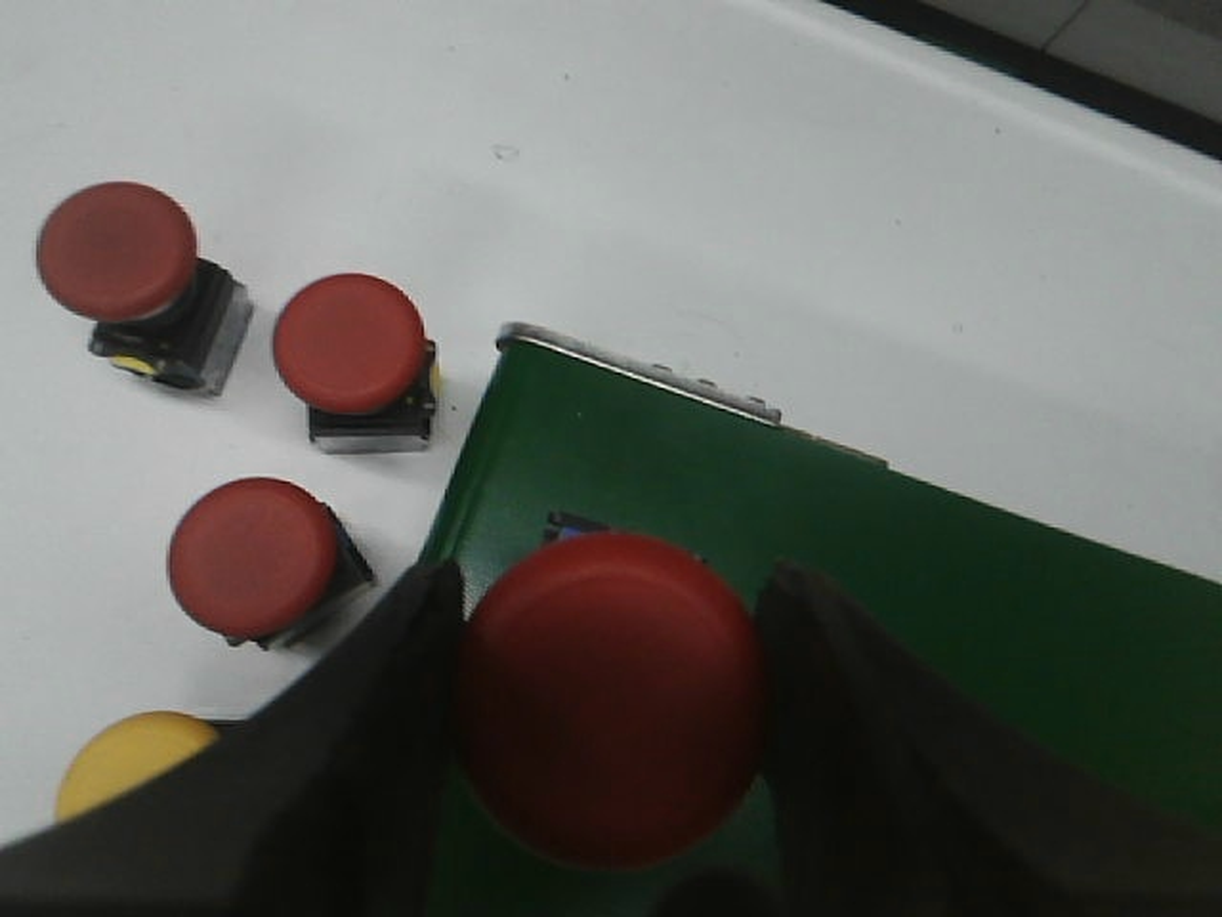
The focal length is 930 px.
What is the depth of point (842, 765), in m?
0.093
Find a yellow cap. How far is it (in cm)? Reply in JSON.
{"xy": [142, 746], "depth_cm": 21.0}
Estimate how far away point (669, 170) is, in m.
0.351
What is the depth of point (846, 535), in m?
0.251
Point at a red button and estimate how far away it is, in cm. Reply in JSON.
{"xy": [117, 247], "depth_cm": 23.9}
